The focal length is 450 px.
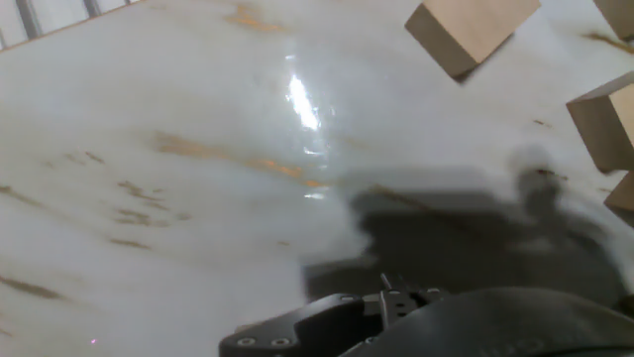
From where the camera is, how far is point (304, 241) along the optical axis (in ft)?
1.024

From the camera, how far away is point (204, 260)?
1.028ft

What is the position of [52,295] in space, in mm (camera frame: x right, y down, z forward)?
(-190, 80, 315)

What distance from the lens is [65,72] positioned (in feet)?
1.002

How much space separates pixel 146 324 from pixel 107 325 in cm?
2.7

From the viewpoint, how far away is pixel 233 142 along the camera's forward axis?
1.009 ft

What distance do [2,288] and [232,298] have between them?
16.2cm

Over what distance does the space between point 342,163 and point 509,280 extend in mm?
142

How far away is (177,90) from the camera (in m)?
0.306

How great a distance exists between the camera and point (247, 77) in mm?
305

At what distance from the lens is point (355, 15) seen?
0.990ft

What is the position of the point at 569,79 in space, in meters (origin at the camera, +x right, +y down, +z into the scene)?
(0.166, -0.068, 0.304)

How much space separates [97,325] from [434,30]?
0.299m

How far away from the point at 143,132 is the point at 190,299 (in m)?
0.121

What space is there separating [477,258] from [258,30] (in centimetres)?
21.7

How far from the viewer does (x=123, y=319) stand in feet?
1.038

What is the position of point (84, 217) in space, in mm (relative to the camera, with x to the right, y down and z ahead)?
(-165, 26, 311)

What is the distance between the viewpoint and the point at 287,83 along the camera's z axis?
30.5 cm
